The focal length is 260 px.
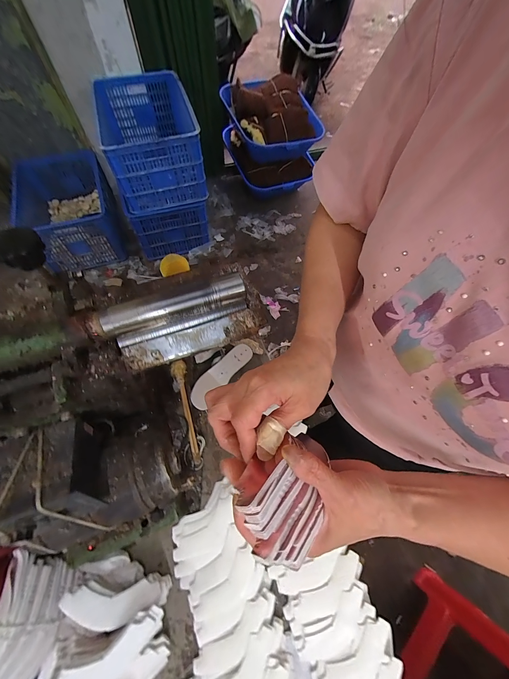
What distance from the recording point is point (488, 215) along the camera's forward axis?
6.04 inches

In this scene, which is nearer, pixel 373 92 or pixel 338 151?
pixel 373 92

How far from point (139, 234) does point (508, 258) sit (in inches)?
59.57

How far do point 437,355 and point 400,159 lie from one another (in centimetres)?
15.0

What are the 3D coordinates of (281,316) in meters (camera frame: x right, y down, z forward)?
(0.149, -0.125, 1.411)

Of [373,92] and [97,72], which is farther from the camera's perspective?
[97,72]

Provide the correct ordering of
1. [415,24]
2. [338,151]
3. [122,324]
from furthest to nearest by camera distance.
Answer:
[122,324] > [338,151] > [415,24]

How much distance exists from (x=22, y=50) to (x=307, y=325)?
1745 millimetres

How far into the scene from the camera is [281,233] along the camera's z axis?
1.721 meters

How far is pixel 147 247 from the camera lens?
144.5cm

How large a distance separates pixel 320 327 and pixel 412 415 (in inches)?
4.53

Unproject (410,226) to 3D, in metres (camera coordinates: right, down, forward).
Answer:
(0.111, -0.080, 0.185)

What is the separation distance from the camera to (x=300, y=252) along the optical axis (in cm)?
163.0

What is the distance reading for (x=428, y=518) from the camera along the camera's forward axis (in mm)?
200

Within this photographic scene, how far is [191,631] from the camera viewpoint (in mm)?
365

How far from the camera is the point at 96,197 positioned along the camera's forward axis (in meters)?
1.593

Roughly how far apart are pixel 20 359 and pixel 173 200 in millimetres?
1234

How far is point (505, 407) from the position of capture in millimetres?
155

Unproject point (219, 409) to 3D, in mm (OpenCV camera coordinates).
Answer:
(-31, 61, 225)

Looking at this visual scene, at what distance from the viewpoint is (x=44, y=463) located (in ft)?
0.850

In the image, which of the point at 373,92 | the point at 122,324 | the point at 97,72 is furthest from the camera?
the point at 97,72

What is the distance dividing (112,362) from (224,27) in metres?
2.799

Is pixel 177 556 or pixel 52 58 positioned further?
pixel 52 58
